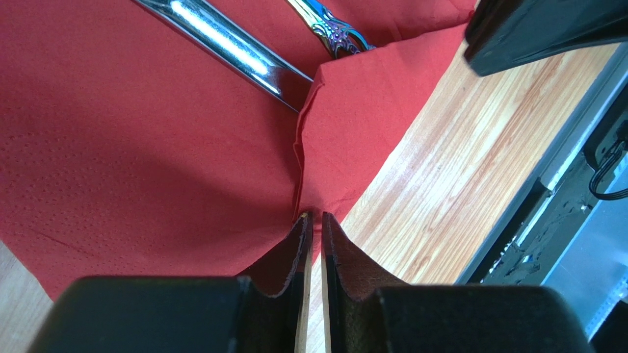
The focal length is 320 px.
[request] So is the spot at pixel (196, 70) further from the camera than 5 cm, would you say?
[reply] Yes.
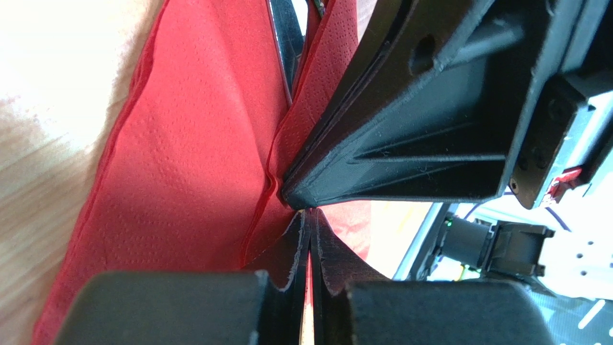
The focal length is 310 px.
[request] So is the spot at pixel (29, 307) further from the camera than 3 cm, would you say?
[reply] Yes.
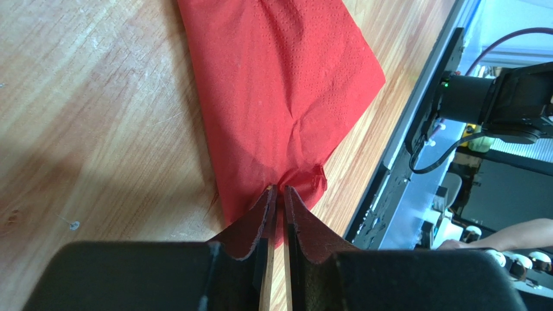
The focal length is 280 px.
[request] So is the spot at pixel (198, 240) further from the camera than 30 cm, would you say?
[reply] No.
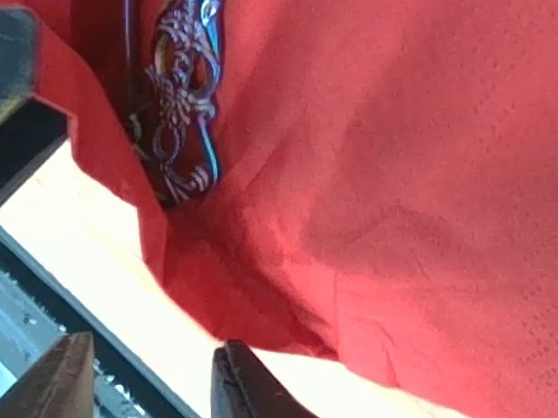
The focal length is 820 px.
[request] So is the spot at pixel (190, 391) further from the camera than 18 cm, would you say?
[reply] Yes.
